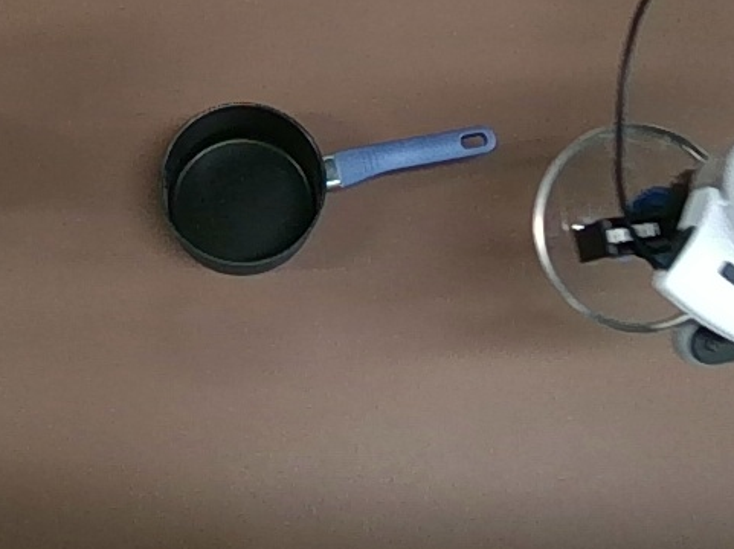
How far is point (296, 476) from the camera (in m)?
1.00
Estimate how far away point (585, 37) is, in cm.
115.0
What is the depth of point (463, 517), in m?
0.98
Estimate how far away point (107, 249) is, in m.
1.07
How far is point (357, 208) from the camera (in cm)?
108.4
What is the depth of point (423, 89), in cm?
113.2
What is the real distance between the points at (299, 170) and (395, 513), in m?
0.36
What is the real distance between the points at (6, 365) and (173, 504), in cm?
22.1
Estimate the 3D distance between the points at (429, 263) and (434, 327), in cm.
6.9
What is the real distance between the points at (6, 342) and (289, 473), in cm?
31.9
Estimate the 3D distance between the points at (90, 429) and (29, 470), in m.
0.07
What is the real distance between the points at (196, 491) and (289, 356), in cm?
16.4
